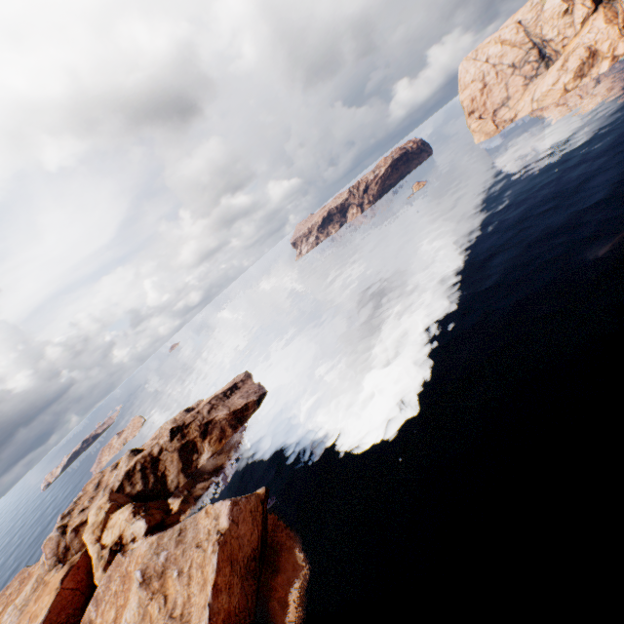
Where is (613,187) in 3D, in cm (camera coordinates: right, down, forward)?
(4561, -1879, 4716)

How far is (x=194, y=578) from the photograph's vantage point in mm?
33906

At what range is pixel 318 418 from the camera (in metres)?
52.2

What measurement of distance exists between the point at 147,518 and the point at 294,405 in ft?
103

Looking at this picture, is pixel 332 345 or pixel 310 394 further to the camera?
pixel 332 345

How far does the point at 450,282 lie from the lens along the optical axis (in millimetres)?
57375

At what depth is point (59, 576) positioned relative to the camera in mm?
50219

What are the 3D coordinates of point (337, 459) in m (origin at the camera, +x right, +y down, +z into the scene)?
(3.48, 19.88, 42.00)

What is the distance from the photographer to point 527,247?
5003cm

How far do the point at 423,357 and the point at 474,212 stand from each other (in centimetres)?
4719

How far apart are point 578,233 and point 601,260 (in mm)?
8546

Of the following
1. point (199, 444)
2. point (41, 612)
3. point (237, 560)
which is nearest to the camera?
point (237, 560)

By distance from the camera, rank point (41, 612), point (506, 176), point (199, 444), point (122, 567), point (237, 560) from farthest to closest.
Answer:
point (506, 176), point (199, 444), point (41, 612), point (122, 567), point (237, 560)

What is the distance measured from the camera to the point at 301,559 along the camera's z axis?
3412 centimetres

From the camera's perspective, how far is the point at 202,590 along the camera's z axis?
104 ft

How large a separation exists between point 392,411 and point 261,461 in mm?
25762

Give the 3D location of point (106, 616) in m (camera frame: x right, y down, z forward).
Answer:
(-25.92, 38.48, 39.41)

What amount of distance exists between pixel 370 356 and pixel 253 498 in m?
29.2

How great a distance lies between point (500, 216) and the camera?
63938mm

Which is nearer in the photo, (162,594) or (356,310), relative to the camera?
(162,594)

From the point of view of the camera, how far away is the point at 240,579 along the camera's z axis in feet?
108

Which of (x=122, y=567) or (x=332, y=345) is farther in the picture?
(x=332, y=345)

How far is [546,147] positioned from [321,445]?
3388 inches
